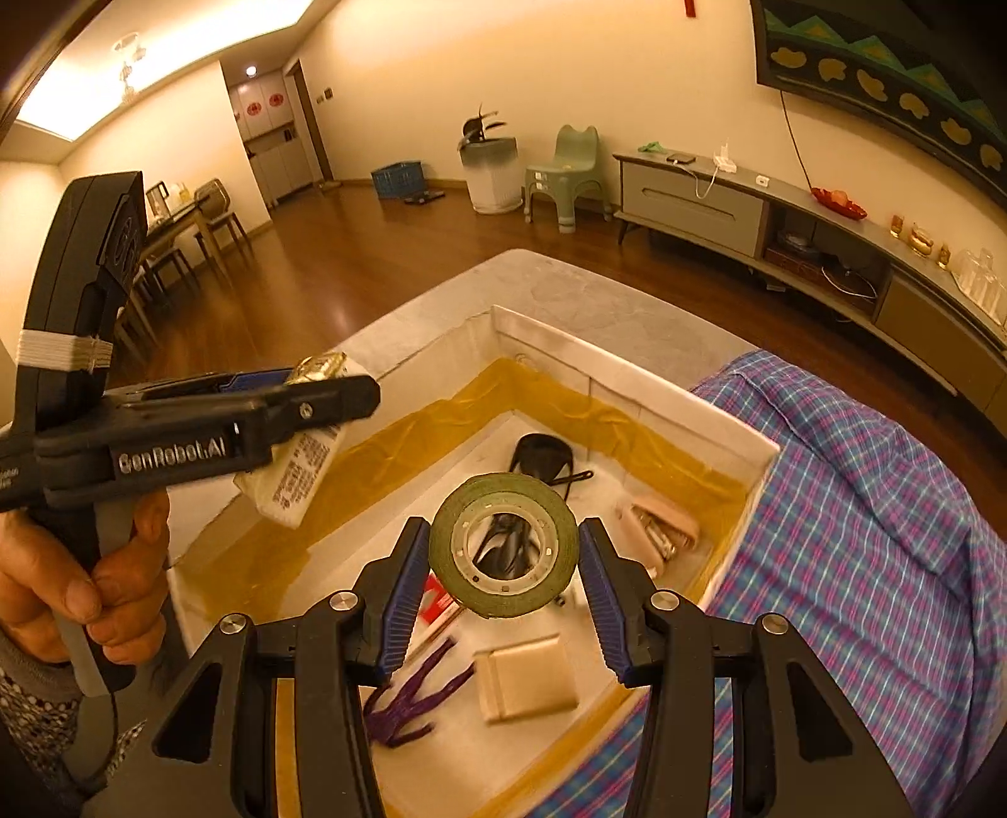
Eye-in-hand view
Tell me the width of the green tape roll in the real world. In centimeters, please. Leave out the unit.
4.4

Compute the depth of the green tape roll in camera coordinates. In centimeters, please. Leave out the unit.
12.0

